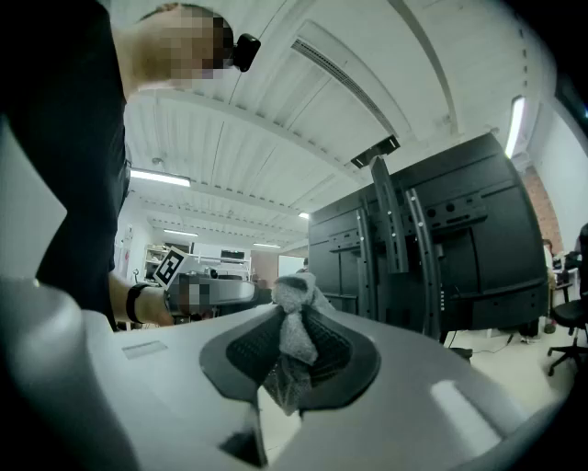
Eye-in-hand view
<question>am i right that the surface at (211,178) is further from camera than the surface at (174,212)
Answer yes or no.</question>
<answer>no</answer>
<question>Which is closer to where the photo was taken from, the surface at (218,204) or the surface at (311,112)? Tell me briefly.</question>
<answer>The surface at (311,112), I think.</answer>
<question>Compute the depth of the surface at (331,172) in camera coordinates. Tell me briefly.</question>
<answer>That's 2.22 m.</answer>
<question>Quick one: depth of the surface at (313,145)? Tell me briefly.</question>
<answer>Somewhere near 1.71 m.</answer>
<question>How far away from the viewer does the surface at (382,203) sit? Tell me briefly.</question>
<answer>About 0.51 m.</answer>
